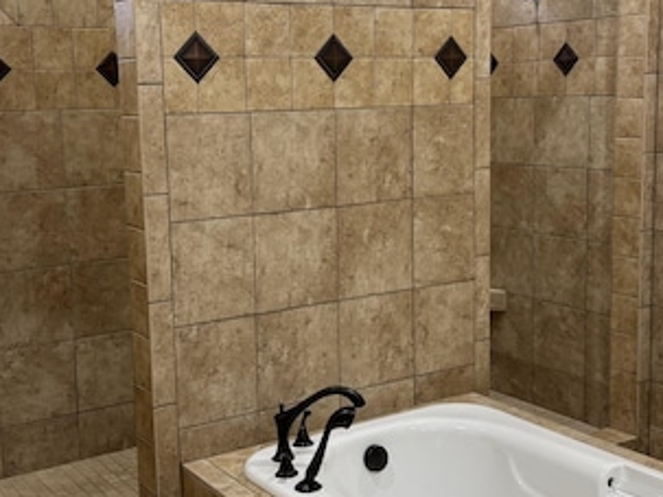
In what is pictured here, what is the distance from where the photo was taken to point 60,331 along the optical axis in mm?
4027

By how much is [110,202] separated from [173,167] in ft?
4.41

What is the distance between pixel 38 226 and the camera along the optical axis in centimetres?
393

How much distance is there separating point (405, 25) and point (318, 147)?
19.1 inches

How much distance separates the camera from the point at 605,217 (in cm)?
404

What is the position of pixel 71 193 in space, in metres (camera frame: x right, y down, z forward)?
(-1.02, -0.21, 3.98)

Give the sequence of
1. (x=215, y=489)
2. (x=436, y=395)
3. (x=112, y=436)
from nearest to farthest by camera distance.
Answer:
(x=215, y=489), (x=436, y=395), (x=112, y=436)

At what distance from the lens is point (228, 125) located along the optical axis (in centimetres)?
288

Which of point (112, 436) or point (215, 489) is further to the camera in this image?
point (112, 436)

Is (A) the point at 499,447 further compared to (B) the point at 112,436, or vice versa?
(B) the point at 112,436

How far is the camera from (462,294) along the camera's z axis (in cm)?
343

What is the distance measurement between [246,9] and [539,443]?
1.50m

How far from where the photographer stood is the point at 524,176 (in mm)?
4427

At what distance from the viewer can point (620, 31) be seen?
144 inches

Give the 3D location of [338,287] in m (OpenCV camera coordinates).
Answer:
(0.02, 0.12, 3.17)

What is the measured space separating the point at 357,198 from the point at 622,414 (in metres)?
1.45

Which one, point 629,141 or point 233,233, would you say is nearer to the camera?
point 233,233

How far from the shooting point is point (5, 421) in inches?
155

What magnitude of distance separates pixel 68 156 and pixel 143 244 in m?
1.30

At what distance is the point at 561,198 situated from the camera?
4.25m

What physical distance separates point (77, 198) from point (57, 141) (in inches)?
9.3

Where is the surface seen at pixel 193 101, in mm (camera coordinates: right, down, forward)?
(-383, -406, 2816)

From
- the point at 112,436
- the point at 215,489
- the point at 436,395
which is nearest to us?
the point at 215,489
